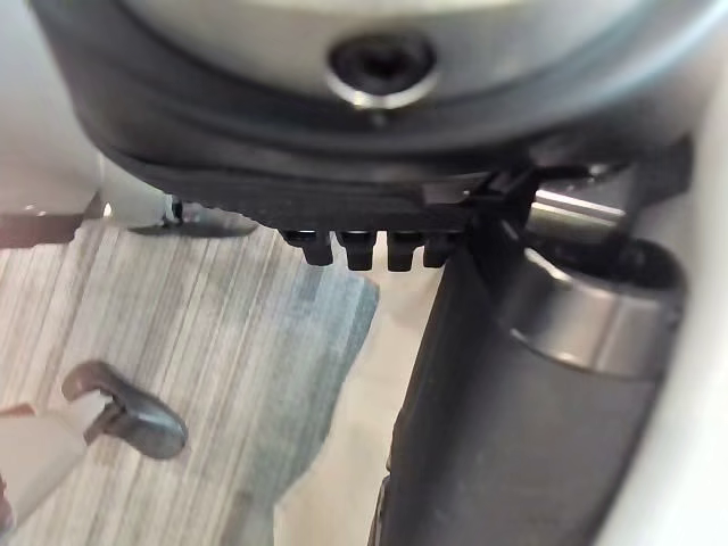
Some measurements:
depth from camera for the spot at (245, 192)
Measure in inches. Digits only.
2.5
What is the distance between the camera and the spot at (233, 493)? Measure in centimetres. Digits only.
56.4
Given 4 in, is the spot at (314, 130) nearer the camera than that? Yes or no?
yes
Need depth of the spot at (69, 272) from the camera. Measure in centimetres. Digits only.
49.2
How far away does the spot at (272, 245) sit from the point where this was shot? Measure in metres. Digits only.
0.533
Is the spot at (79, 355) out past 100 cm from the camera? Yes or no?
no
